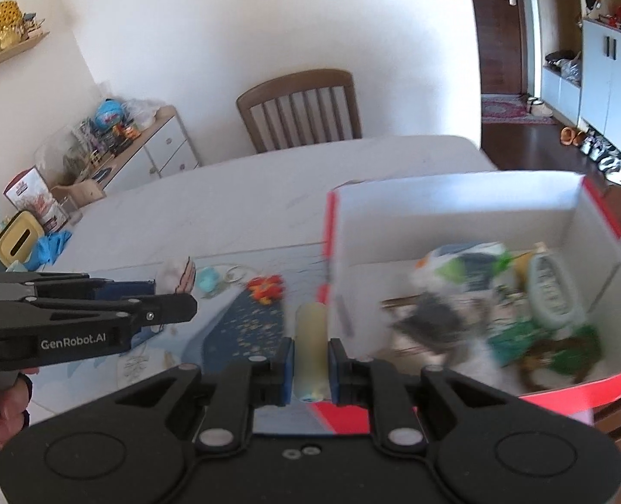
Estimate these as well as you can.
Please tell me whether the pale yellowish cylinder seen at (311, 343) or the blue patterned mat seen at (250, 326) is farther from the camera.
a: the blue patterned mat
b: the pale yellowish cylinder
a: the blue patterned mat
Please tell me whether the surface at (63, 387) or the surface at (209, 94) is farther from the camera.
a: the surface at (63, 387)
b: the surface at (209, 94)
b: the surface at (209, 94)
Please tell me whether the surface at (391, 95) or the surface at (294, 259) is farther from the camera.
a: the surface at (294, 259)
b: the surface at (391, 95)
b: the surface at (391, 95)
